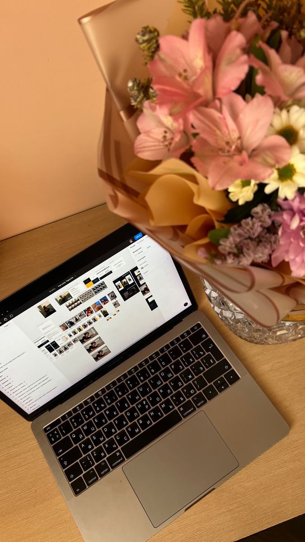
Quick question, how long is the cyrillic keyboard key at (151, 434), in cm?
9.1

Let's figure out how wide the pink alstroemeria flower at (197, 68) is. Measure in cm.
7.9

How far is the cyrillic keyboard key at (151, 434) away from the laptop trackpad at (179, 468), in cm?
5.6

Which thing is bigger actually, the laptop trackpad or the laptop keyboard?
laptop keyboard

